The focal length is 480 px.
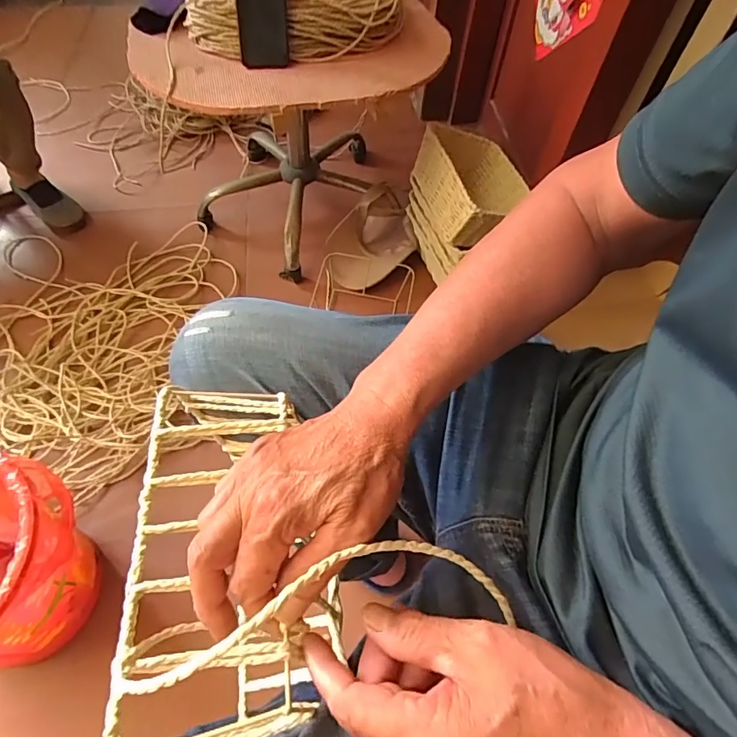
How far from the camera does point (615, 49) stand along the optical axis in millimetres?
687

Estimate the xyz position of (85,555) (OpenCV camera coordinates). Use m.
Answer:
(-0.403, 0.264, 0.664)

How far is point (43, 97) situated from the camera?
133.8 centimetres

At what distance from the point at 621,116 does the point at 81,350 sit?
1.03 meters

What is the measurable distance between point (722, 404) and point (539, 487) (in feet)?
0.42

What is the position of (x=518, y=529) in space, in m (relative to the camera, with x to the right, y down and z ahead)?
(0.102, 0.111, 0.348)

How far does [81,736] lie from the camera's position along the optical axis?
65.0cm

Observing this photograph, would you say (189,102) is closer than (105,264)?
Yes

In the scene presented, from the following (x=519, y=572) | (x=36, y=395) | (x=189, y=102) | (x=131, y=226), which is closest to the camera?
(x=519, y=572)

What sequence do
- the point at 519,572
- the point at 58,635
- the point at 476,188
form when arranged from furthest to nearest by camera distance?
1. the point at 476,188
2. the point at 58,635
3. the point at 519,572

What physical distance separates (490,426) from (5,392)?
0.88m

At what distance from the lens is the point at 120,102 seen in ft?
4.33

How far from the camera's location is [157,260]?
1.05 meters

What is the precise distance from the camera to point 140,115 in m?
1.24

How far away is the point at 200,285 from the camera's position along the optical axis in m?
1.01

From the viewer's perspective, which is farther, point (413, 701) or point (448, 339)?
point (448, 339)

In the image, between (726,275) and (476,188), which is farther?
(476,188)

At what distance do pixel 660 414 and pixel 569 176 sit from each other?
0.18m

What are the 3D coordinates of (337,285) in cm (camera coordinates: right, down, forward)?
(-7.3, -18.2, 104.1)

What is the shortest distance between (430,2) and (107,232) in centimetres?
89.3

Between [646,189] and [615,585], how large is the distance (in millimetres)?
238

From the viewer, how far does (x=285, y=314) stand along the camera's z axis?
0.42 m

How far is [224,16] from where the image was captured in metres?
0.69
